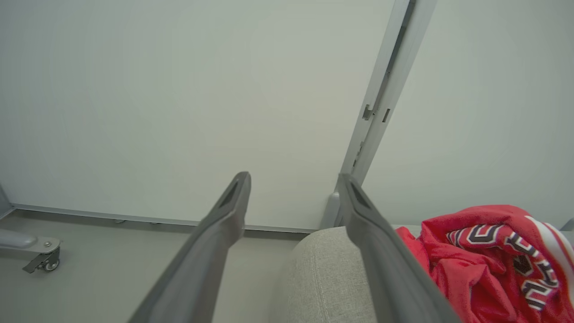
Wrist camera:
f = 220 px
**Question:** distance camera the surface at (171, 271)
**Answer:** Approx. 6.2 centimeters.

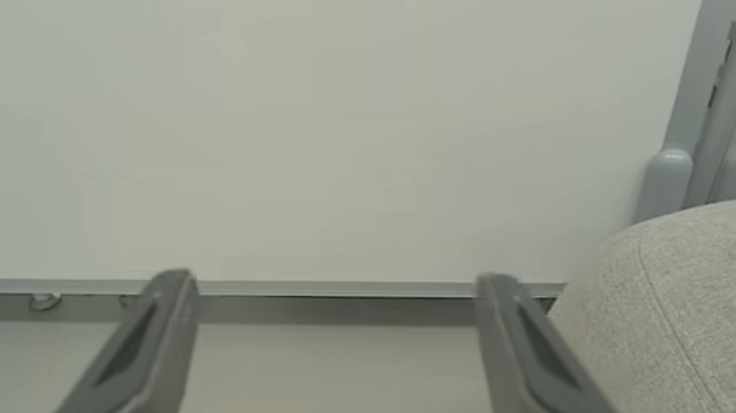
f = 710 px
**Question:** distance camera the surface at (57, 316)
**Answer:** Approx. 80.9 centimeters.

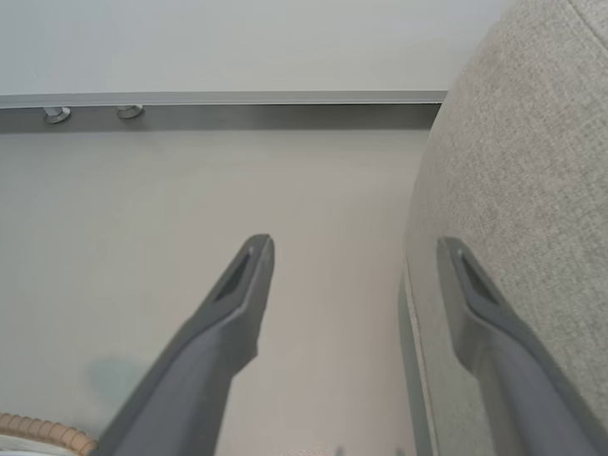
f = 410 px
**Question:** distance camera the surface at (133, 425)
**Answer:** Approx. 6.6 centimeters.

